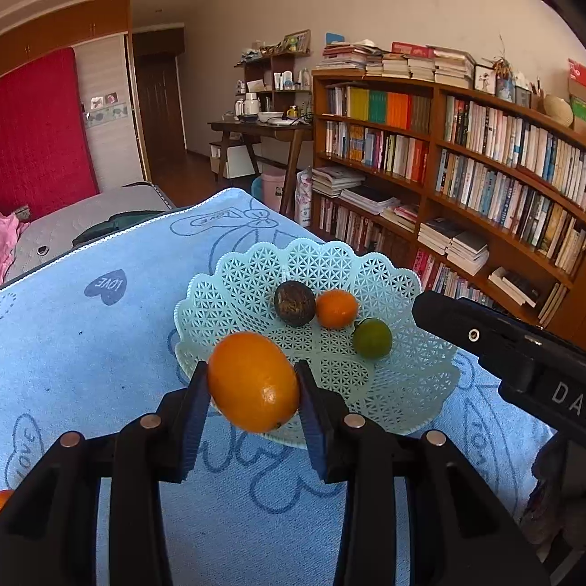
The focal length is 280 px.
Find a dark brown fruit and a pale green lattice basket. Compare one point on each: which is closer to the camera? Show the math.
Dark brown fruit: at (294, 303), depth: about 24.6 cm
Pale green lattice basket: at (399, 405), depth: about 16.2 cm
Comparison: 16.2 < 24.6
Answer: pale green lattice basket
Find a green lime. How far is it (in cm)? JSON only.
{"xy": [372, 338], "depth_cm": 20.7}
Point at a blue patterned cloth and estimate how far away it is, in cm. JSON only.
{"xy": [74, 342], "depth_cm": 25.5}
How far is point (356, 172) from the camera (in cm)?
153.6
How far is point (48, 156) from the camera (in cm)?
190.7
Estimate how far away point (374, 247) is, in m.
1.49
